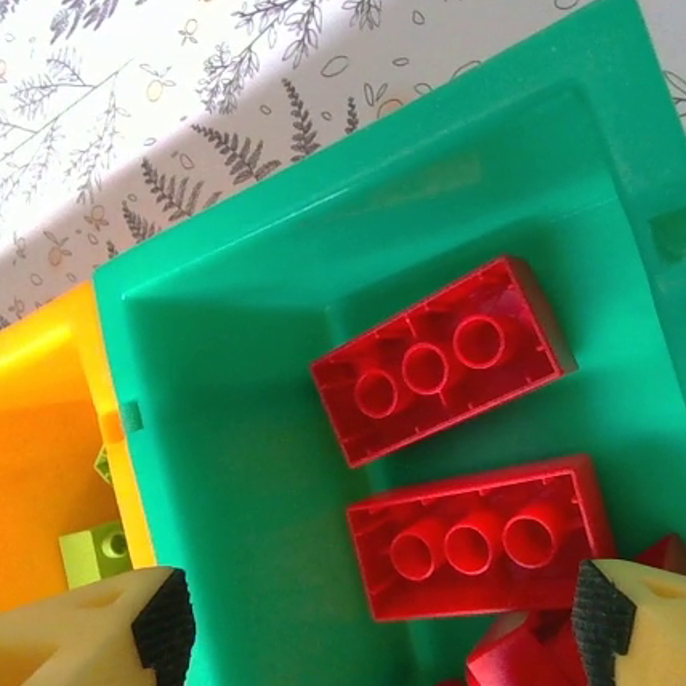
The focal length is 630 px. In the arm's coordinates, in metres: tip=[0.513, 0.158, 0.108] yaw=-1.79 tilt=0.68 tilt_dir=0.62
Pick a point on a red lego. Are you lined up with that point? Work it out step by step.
Red lego: pixel (480, 345)
Where the gripper would land if lowered vertically: (518, 501)
Error right in the picture ≈ -0.010 m
Error up in the picture ≈ 0.037 m
Picture right, in the arm's axes = (cos(yaw), sin(yaw)) = (cos(-1.79), sin(-1.79)) = (-0.217, -0.976)
Picture up, in the arm's axes = (-sin(yaw), cos(yaw)) = (0.976, -0.217)
Move = error right * picture right + error up * picture up = -0.010 * (-0.217, -0.976) + 0.037 * (0.976, -0.217) = (0.038, 0.002) m
New position = tip + move = (0.513, 0.158) + (0.038, 0.002) = (0.551, 0.160) m
Length of the move = sqrt(0.038^2 + 0.002^2) = 0.038 m
Lined up (within 0.02 m)? 0.038 >= 0.02, so no
